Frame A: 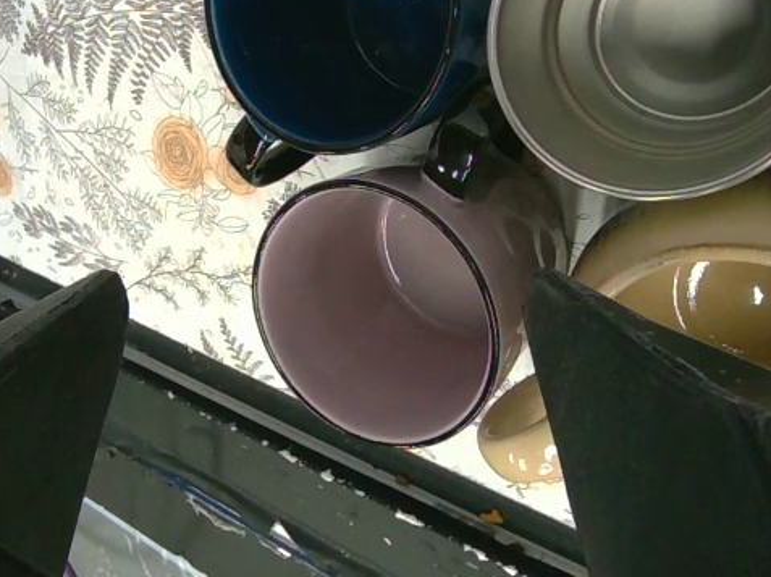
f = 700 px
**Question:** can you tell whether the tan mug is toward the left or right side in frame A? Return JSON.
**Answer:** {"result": "right"}

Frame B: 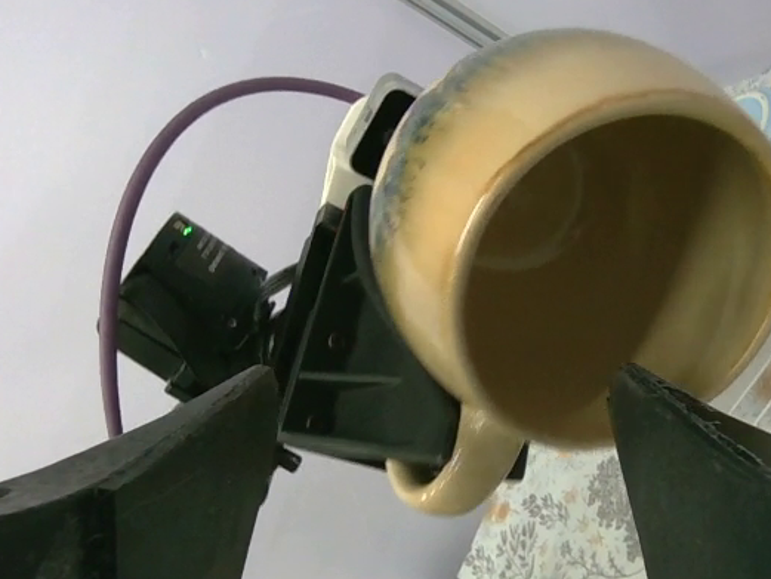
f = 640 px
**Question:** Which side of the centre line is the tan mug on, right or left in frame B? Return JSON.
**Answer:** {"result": "right"}

